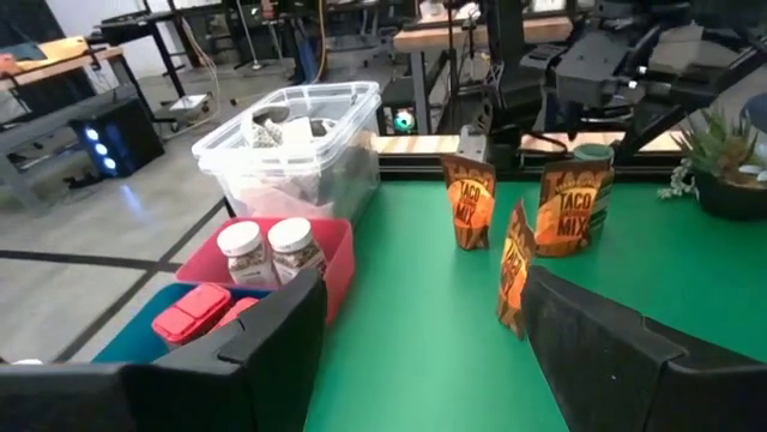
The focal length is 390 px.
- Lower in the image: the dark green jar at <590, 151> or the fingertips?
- In the image, the fingertips appear lower than the dark green jar at <590, 151>.
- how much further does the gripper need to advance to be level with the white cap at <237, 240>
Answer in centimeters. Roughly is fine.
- Around 28 cm to go.
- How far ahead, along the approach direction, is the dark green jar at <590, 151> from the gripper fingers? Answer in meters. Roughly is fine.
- Around 0.36 m forward.
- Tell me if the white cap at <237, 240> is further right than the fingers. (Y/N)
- N
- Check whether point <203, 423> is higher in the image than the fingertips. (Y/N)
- N.
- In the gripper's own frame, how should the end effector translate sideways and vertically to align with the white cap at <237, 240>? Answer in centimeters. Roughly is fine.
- Go 17 cm left and 10 cm down.
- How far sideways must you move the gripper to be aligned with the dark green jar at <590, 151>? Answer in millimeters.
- About 226 mm right, I think.
